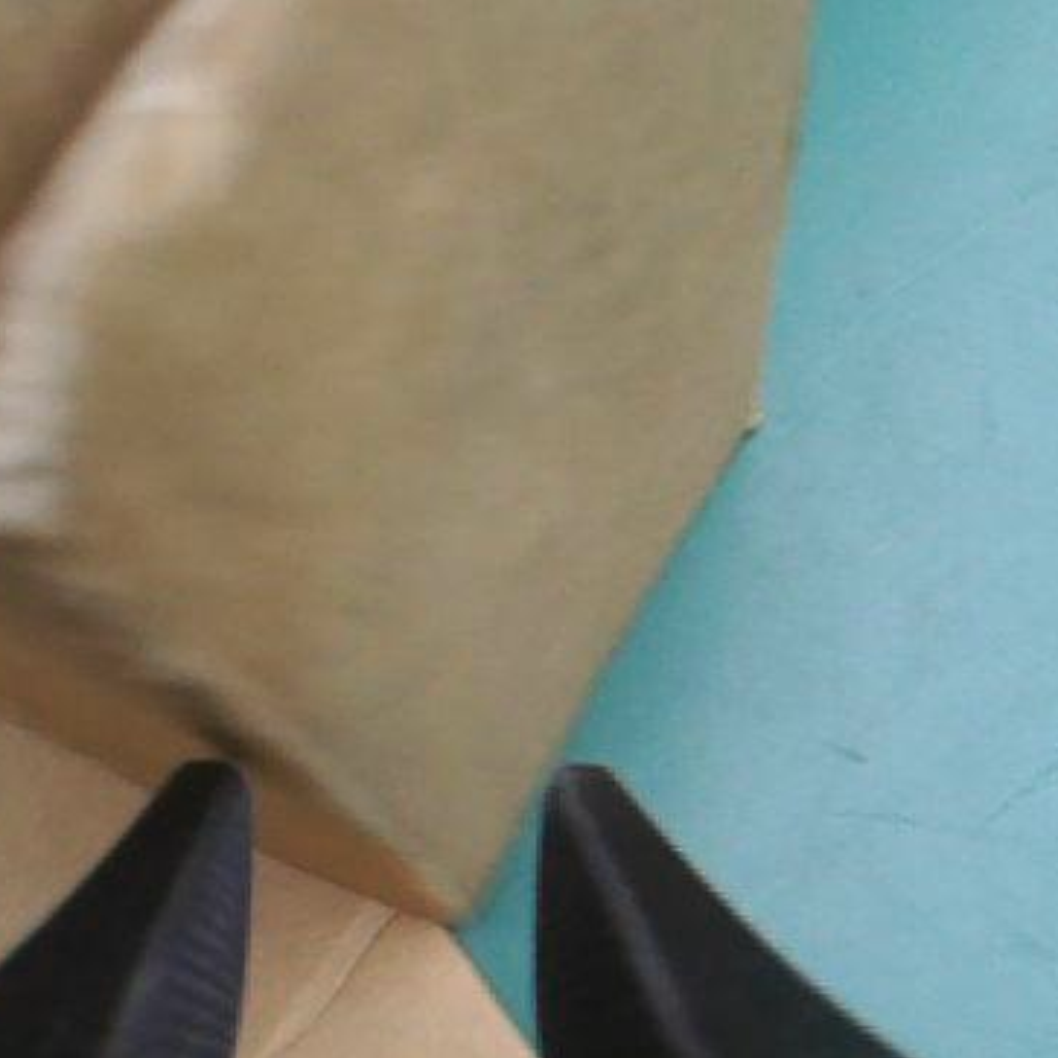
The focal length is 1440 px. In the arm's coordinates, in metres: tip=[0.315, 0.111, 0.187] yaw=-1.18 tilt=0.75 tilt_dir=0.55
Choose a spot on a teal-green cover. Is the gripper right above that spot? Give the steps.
Teal-green cover: at (1021, 441)
Spot straight below the gripper: (477, 953)
Offset right in the image: about 0.091 m
Offset up in the image: about 0.082 m
Image right, in the arm's axes = (cos(yaw), sin(yaw)) = (cos(-1.18), sin(-1.18)) = (0.381, -0.925)
Image up, in the arm's axes = (-sin(yaw), cos(yaw)) = (0.925, 0.381)
Move = offset right * image right + offset up * image up = 0.091 * (0.381, -0.925) + 0.082 * (0.925, 0.381) = (0.111, -0.053) m
Target = tip + move = (0.315, 0.111) + (0.111, -0.053) = (0.426, 0.058) m
Distance to move = sqrt(0.111^2 + (-0.053)^2) = 0.123 m
Lined up (within 0.02 m)? 0.123 >= 0.02, so no
